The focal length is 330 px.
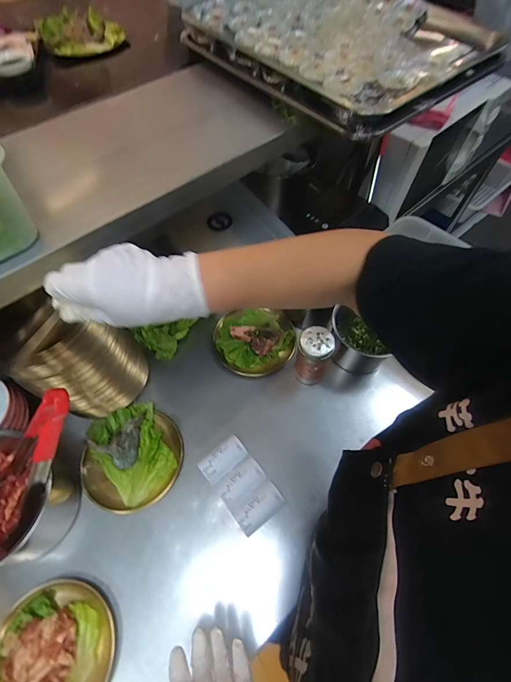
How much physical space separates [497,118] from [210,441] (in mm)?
1114

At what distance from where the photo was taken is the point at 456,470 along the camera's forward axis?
21.3cm

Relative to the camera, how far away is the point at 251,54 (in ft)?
1.871

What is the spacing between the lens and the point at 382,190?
35.34 inches

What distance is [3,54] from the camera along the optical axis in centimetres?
59.0

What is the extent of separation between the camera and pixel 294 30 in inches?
23.09

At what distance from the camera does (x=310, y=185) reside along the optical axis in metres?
0.947

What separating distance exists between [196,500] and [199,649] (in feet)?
0.639

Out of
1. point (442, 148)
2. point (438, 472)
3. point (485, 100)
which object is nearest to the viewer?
point (438, 472)

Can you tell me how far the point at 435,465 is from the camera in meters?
0.227

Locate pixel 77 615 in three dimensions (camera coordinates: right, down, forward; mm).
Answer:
(-247, 381, 463)

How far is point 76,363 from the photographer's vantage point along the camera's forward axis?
0.505 m

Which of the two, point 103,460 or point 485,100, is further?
point 485,100

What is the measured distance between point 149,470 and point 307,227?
2.180 ft

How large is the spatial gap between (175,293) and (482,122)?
3.276 ft

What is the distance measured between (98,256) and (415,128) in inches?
28.92

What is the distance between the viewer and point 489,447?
7.88 inches

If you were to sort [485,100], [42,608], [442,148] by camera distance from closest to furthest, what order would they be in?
[42,608] < [485,100] < [442,148]

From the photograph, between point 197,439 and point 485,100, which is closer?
point 197,439

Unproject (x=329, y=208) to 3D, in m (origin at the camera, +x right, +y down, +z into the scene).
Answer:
(0.175, -0.314, 0.791)

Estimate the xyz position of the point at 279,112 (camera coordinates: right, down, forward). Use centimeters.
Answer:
(4.0, -38.0, 55.5)

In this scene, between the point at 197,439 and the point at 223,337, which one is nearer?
the point at 197,439

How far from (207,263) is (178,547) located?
0.445 m
